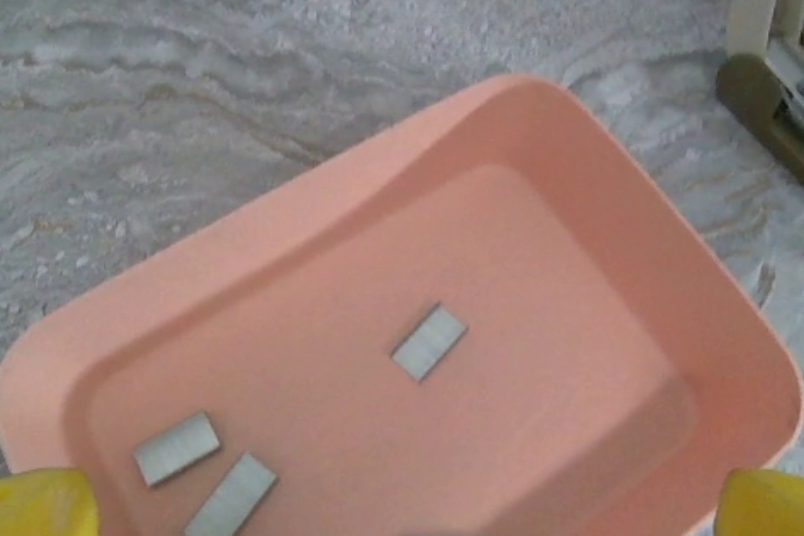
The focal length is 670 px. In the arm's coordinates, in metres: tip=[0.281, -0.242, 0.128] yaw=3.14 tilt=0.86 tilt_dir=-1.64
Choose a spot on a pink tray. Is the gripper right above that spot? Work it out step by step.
Pink tray: at (616, 375)
Where the gripper would land: (378, 527)
Offset right in the image ≈ 0.076 m
Offset up in the image ≈ 0.046 m
Image right, in the arm's axes = (cos(yaw), sin(yaw)) = (cos(3.14), sin(3.14)) = (-1.000, 0.002)
Image up, in the arm's axes = (-sin(yaw), cos(yaw)) = (-0.002, -1.000)
Move = offset right · image right + offset up · image up = 0.076 · (-1.000, 0.002) + 0.046 · (-0.002, -1.000) = (-0.076, -0.046) m
New position = tip + move = (0.281, -0.242) + (-0.076, -0.046) = (0.205, -0.288) m
Distance to move = √((-0.076)² + (-0.046)²) = 0.089 m
Lined up (within 0.02 m)? 0.089 ≥ 0.02, so no
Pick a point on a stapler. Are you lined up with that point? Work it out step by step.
Stapler: at (770, 84)
Where the gripper would land: (378, 527)
Offset right in the image ≈ 0.140 m
Offset up in the image ≈ 0.147 m
Image right, in the arm's axes = (cos(yaw), sin(yaw)) = (cos(3.14), sin(3.14)) = (-1.000, 0.002)
Image up, in the arm's axes = (-sin(yaw), cos(yaw)) = (-0.002, -1.000)
Move = offset right · image right + offset up · image up = 0.140 · (-1.000, 0.002) + 0.147 · (-0.002, -1.000) = (-0.140, -0.147) m
New position = tip + move = (0.281, -0.242) + (-0.140, -0.147) = (0.141, -0.389) m
Distance to move = √((-0.140)² + (-0.147)²) = 0.203 m
Lined up (within 0.02 m)? 0.203 ≥ 0.02, so no
